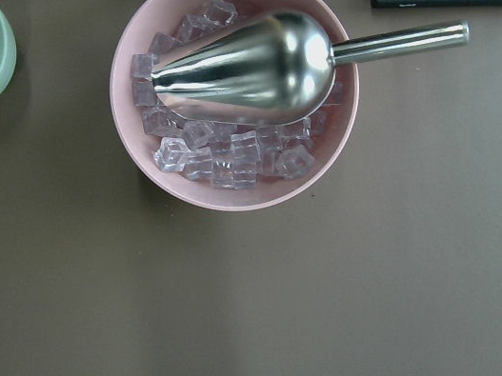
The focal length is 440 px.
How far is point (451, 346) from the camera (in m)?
0.421
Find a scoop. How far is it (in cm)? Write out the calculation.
Pixel: (264, 70)
Endpoints: (294, 11), (325, 97)
Apparent span = sqrt((325 - 294)^2 + (97 - 11)^2) = 91 px
Physical span: about 7.1 cm
Distance = focal length * physical span / apparent span = 440 * 7.1 / 91 = 34.3 cm
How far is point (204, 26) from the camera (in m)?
0.395
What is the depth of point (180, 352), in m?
0.434
